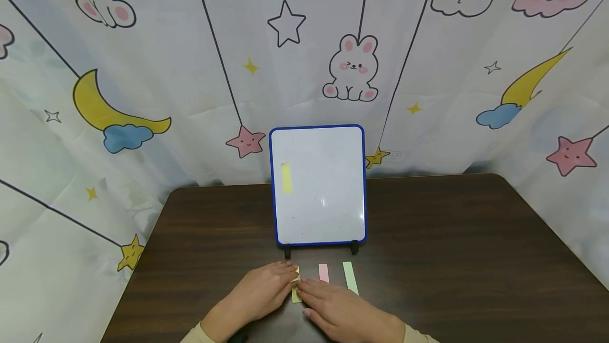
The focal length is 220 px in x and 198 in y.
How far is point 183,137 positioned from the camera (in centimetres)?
55.0

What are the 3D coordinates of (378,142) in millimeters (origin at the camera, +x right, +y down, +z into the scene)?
(206, -89, 611)

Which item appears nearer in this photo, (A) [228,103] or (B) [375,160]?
(A) [228,103]

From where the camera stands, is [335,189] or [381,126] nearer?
[335,189]

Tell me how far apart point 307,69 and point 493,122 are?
477 millimetres

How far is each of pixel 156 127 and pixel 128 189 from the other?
18.2 centimetres

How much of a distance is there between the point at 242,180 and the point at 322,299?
16.45 inches

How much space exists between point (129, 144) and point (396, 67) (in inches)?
24.96

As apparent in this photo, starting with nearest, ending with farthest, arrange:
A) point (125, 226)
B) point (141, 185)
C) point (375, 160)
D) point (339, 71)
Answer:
point (339, 71), point (125, 226), point (141, 185), point (375, 160)

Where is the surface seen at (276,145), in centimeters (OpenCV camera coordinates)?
(-5.9, -6.3, 49.5)

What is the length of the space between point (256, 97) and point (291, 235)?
1.142 feet

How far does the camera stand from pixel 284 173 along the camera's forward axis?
502mm

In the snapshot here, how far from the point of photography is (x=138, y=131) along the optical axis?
1.738ft

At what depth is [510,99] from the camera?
49.8 cm

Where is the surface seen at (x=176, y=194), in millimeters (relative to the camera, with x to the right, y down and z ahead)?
(-380, 77, 672)

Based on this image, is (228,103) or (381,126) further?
(381,126)

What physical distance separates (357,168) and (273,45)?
313 millimetres

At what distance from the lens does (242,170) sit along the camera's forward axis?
641 mm

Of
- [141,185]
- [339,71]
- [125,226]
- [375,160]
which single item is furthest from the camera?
[375,160]

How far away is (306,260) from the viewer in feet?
1.684

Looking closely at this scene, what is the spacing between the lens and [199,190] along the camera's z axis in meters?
0.693

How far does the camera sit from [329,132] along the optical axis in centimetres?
49.3

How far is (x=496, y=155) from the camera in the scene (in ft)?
2.303
